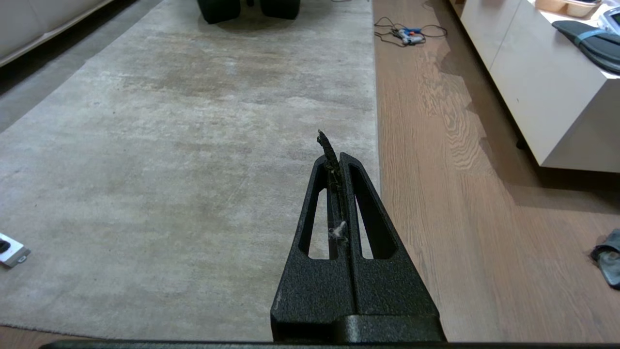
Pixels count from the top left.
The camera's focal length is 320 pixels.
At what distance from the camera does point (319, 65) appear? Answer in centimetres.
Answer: 155.7 cm
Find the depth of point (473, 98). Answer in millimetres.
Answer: 1394 mm
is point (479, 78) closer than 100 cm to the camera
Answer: no
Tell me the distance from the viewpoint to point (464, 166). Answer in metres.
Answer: 1.106 m
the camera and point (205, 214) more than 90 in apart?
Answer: no
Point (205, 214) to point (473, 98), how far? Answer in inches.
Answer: 48.2 in
